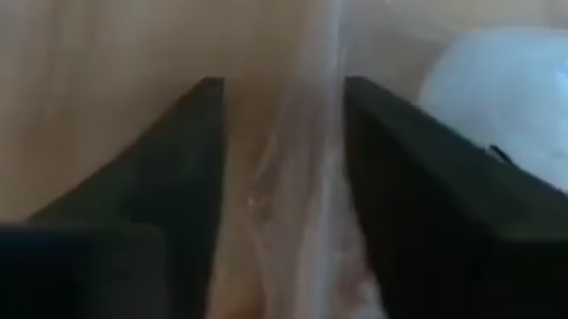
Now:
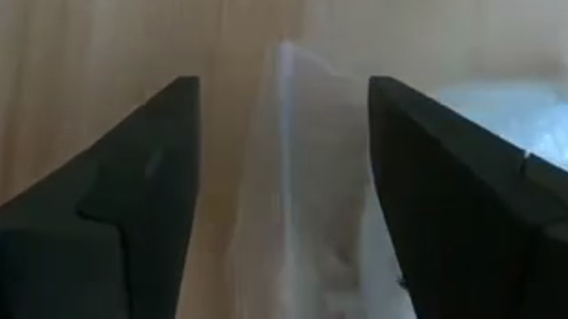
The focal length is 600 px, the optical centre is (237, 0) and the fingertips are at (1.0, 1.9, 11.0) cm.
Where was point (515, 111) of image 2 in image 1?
out of view
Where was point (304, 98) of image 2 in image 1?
[356, 31]
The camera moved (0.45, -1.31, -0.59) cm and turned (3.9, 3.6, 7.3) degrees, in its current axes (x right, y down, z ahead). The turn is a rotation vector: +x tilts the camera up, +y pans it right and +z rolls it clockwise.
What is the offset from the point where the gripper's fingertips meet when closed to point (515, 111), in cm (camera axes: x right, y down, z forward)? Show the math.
Same point in image 1: out of view, so can't triangulate
Depth by eye ≈ 13.0 cm
Right of the camera = (x - centre x) * depth / focal length = (515 - 237) * 13.0 / 600 = 6.0 cm
Down from the camera = (y - centre y) * depth / focal length = (111 - 0) * 13.0 / 600 = 2.4 cm
Offset = (right, down, depth) - fingertips = (6.0, 2.4, 13.0) - (1.0, 1.9, 11.0) = (5.0, 0.5, 2.0) cm
Between the fingers? no
